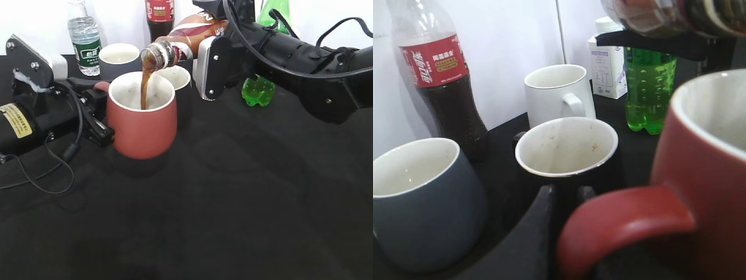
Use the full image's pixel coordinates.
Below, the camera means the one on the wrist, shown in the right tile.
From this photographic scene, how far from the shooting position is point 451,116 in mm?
330

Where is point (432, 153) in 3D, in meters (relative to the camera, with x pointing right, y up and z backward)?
(-0.116, -0.021, -0.264)

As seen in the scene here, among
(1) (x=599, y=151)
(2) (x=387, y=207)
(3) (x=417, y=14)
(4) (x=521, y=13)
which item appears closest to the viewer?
(2) (x=387, y=207)

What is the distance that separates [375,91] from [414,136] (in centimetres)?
7.0

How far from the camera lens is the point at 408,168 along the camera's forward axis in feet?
0.85

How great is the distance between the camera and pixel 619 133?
37.0cm

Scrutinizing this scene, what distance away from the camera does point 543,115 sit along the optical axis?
33.9 centimetres

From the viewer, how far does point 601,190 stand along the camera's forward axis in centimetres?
19.5

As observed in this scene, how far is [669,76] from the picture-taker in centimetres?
31.6

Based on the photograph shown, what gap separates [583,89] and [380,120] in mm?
241

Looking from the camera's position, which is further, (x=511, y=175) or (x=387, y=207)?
(x=511, y=175)

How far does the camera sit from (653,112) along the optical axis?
1.104 ft

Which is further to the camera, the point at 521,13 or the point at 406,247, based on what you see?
the point at 521,13

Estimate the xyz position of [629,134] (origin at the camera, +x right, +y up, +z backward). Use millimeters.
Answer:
(89, -5, -364)

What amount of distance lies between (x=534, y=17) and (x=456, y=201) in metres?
0.32

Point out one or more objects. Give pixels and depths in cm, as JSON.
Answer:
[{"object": "cola bottle", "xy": [446, 88], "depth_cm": 30.9}]

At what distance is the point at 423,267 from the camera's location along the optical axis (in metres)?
0.22

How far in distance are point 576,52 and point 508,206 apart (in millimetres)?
336
